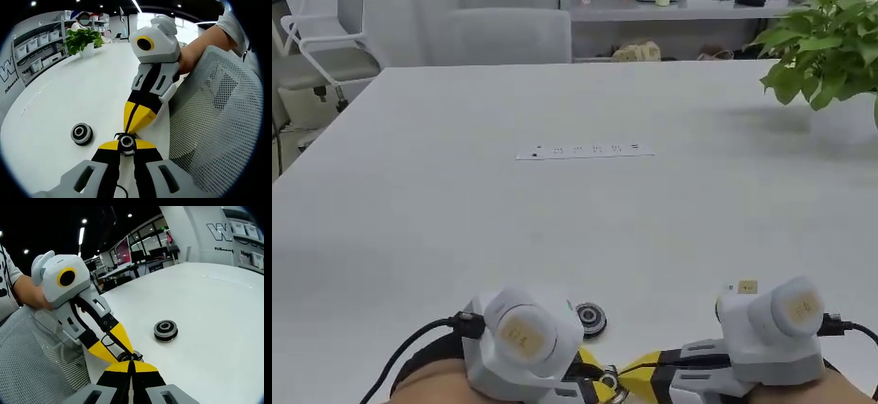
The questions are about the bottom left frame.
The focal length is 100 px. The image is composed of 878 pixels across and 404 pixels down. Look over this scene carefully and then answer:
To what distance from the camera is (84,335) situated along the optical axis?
11.7 centimetres

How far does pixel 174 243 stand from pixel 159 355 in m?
2.70

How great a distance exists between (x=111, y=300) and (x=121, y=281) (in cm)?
251.4

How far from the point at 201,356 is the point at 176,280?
40.5 centimetres

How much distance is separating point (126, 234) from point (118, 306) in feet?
15.61

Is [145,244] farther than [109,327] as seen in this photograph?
Yes

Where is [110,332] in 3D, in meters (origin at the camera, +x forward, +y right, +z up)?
(0.132, -0.030, -0.037)

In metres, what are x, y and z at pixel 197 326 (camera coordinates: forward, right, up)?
(0.159, 0.126, -0.040)

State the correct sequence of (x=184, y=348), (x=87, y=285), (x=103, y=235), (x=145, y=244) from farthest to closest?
(x=145, y=244) → (x=103, y=235) → (x=87, y=285) → (x=184, y=348)

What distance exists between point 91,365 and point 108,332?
0.273 ft

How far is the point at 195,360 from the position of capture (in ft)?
0.34

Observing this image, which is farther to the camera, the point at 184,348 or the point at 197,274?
the point at 197,274

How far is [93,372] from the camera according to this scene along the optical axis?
0.13 metres

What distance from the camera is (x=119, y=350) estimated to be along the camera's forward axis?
171 mm

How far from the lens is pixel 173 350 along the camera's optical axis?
136 millimetres

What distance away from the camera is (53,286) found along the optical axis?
0.319ft

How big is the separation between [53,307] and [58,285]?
3.8cm

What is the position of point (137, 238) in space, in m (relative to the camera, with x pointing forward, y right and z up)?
(3.916, 0.278, 3.140)

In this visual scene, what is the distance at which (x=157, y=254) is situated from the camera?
2.73m

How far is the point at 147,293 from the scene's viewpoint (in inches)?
15.10

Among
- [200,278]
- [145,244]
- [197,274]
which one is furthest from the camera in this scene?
[145,244]

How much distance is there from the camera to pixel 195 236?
148.3 centimetres
